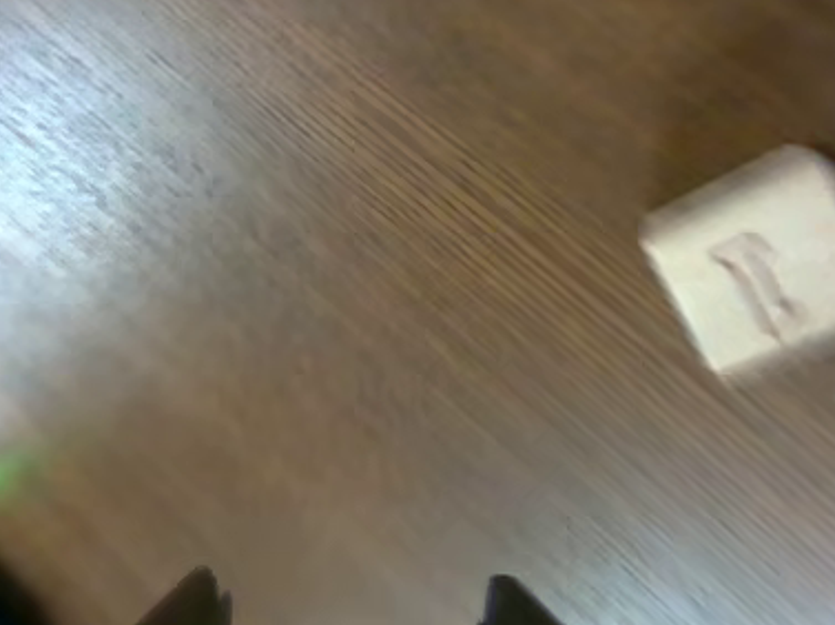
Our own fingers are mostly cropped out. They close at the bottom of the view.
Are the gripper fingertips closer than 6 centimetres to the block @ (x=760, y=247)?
no

